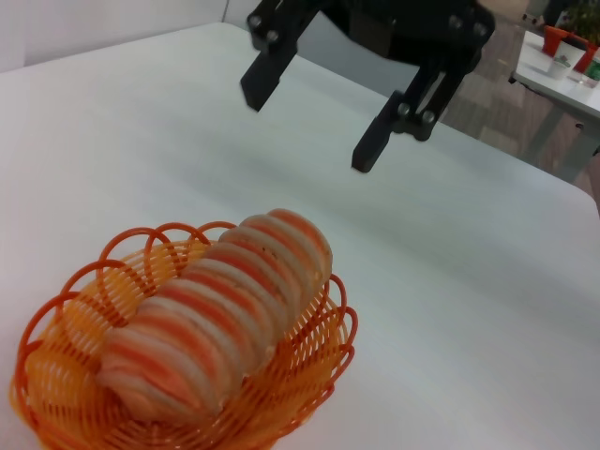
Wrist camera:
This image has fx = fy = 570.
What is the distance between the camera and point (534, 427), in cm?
That's 35.4cm.
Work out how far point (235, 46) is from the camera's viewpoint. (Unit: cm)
About 77.3cm from the camera.
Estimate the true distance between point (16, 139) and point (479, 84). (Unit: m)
About 3.484m.
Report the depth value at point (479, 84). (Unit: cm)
353.3cm, roughly.
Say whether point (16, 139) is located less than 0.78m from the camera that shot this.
yep
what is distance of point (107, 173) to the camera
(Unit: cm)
Close to 42.6cm.
